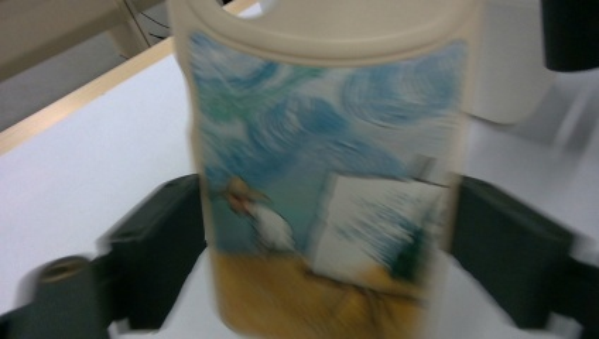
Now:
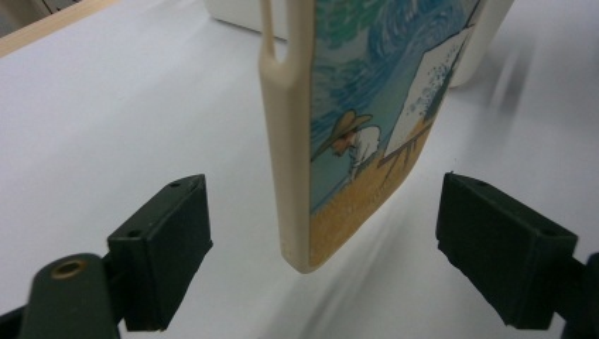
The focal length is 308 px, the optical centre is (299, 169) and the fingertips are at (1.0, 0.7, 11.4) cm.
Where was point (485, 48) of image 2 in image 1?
[549, 83]
